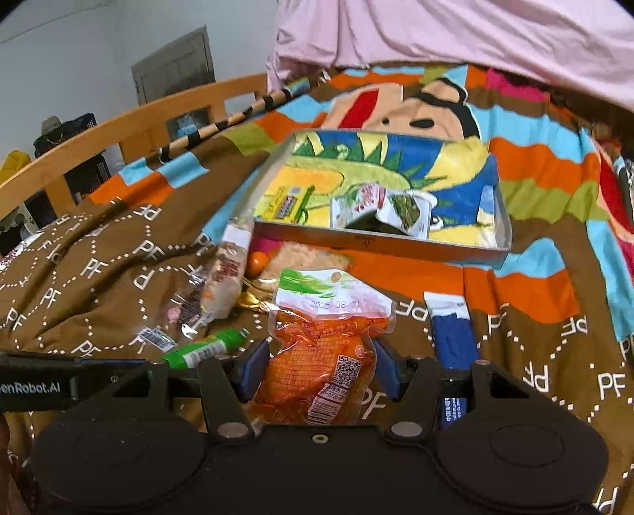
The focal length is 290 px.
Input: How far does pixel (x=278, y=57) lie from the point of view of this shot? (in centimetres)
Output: 68.3 cm
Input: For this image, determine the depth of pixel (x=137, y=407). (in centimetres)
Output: 5.4 cm
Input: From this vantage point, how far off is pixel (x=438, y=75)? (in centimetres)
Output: 49.2 cm
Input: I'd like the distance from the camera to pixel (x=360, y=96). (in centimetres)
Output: 52.1 cm
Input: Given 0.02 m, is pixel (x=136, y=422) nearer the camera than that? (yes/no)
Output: no
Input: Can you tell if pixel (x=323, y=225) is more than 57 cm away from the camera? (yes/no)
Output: no
